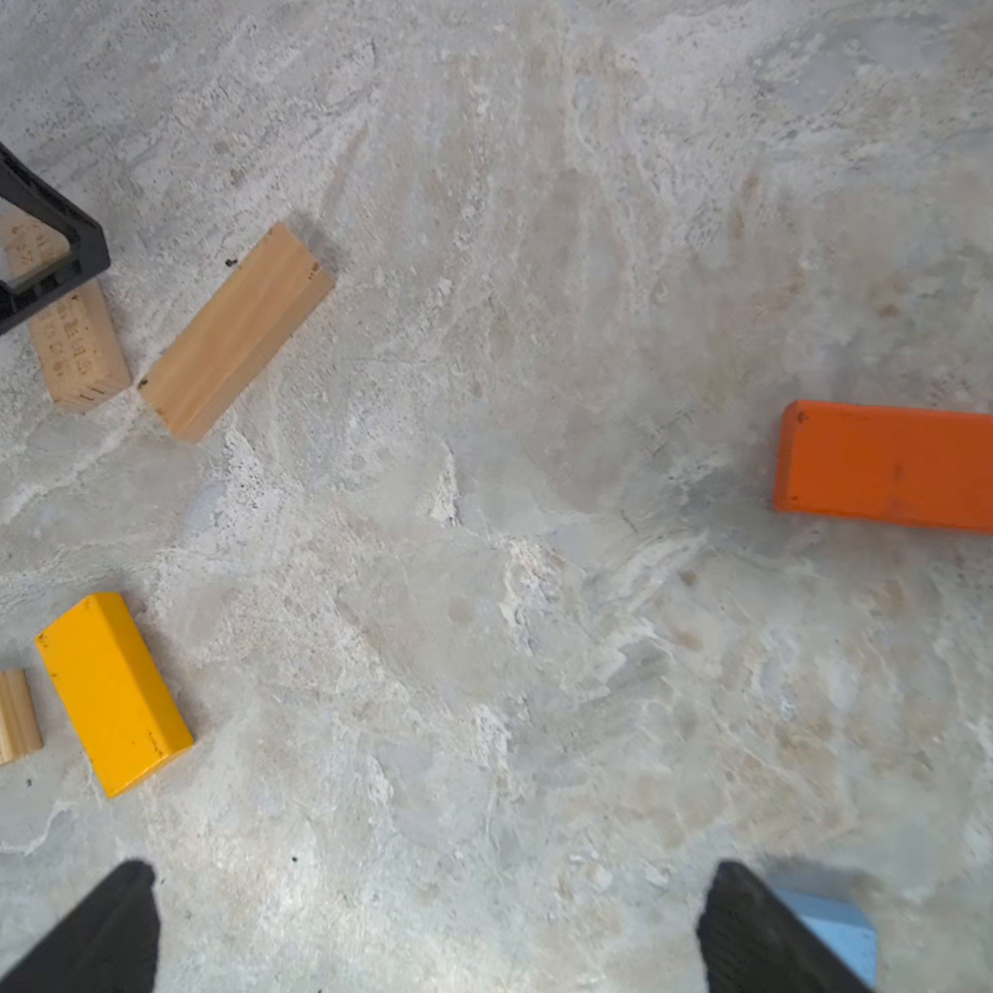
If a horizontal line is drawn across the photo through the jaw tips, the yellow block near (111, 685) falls above it.
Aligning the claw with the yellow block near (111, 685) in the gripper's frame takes 11 cm left and 6 cm down.
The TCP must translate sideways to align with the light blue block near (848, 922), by 11 cm right.
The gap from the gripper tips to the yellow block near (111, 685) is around 18 cm.
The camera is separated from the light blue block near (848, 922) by 18 cm.
